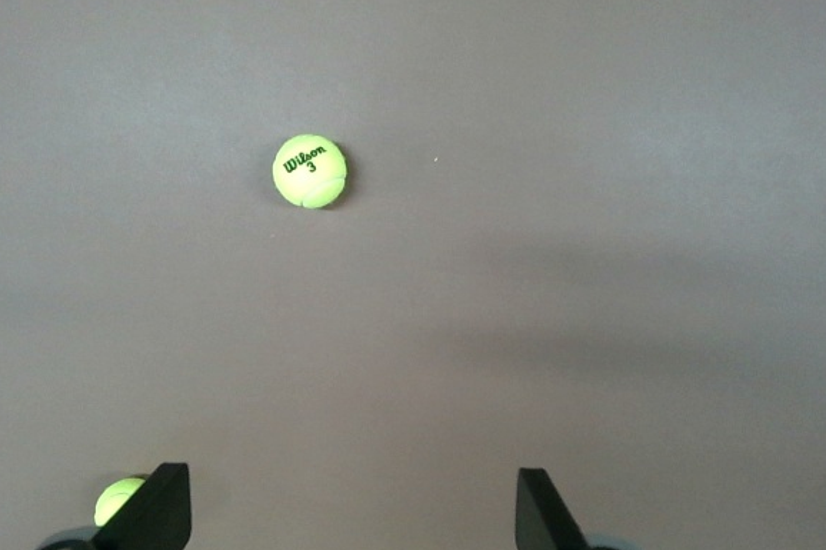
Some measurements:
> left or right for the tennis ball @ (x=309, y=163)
left
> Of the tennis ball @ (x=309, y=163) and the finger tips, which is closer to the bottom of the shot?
the finger tips
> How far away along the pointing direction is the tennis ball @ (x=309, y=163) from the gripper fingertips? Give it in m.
roughly 0.350m
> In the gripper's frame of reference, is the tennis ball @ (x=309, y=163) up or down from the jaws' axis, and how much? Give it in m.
up: 0.147m
